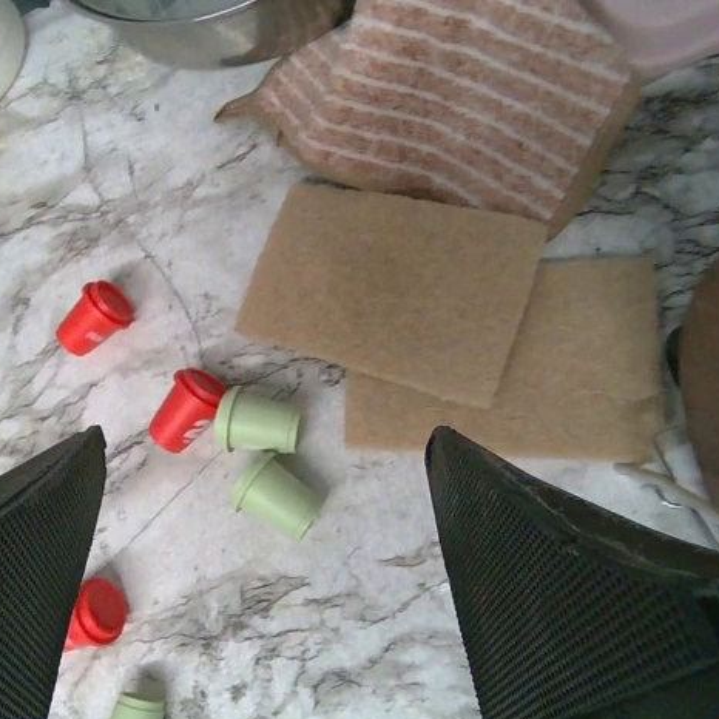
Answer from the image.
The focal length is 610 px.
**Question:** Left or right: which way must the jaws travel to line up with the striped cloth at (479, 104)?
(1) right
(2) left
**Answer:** 1

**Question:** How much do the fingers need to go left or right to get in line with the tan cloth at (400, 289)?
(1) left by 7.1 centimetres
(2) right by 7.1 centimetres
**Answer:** 2

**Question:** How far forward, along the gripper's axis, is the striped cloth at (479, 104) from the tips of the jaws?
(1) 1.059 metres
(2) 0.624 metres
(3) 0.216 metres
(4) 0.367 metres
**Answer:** 3

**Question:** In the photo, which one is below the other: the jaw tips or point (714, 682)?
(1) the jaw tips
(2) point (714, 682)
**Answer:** 2

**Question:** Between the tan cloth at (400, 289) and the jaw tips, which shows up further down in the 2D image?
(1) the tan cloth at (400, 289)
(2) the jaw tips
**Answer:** 2

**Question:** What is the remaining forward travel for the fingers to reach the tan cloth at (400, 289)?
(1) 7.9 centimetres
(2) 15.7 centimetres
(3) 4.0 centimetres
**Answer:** 2

